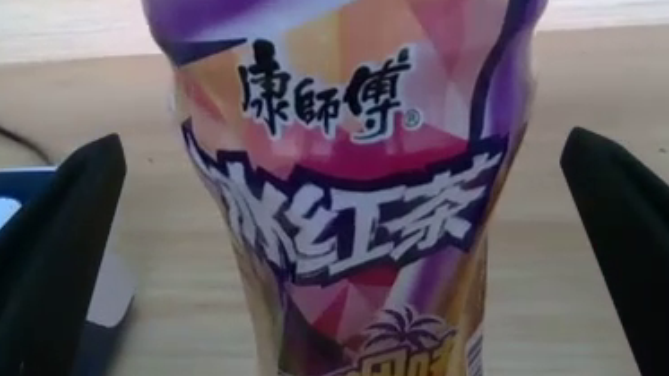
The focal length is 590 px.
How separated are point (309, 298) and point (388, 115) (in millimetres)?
37

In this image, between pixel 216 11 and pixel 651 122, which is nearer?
pixel 216 11

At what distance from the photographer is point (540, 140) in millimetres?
323

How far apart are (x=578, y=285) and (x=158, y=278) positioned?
17.9cm

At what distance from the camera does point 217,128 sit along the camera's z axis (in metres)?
0.080

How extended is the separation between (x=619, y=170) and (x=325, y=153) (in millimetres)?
64

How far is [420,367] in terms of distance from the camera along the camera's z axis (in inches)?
4.48

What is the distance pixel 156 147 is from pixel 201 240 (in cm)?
9.8

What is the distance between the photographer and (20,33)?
18.55 inches

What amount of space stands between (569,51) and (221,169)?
373 millimetres

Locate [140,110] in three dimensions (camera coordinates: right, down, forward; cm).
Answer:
(-13.3, -5.4, 39.3)

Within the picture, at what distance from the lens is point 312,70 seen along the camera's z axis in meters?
0.072

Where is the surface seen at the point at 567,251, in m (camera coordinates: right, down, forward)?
(0.100, 0.027, 0.257)

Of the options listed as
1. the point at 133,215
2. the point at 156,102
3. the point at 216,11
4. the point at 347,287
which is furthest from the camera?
the point at 156,102

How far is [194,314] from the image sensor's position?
9.57 inches

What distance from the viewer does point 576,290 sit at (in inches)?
9.45

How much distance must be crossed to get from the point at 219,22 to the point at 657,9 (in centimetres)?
43.7

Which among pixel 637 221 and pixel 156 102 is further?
pixel 156 102

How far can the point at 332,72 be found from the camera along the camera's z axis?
7.2cm

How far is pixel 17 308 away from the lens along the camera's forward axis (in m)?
0.076

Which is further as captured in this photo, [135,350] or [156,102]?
[156,102]

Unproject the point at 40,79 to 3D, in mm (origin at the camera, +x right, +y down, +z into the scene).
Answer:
(-235, -87, 450)

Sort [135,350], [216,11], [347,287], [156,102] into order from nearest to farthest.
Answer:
1. [216,11]
2. [347,287]
3. [135,350]
4. [156,102]
